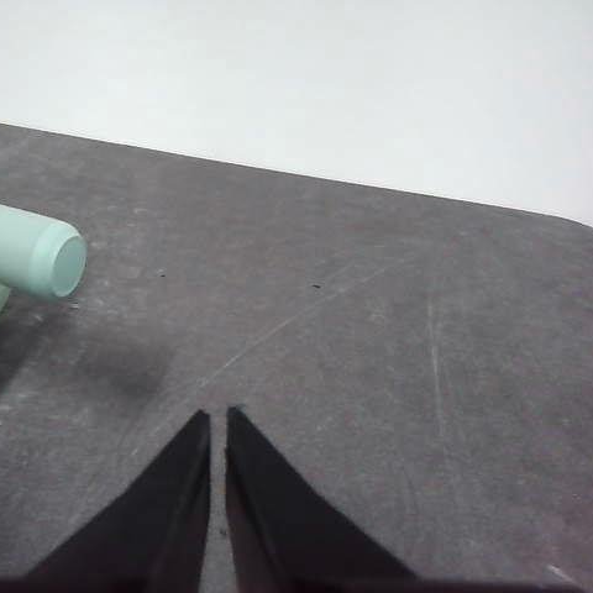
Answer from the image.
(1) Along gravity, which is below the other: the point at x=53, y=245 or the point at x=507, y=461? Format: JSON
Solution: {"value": "point at x=507, y=461"}
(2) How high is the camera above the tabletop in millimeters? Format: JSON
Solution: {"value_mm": 218}
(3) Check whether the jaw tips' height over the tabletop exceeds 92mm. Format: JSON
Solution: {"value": true}
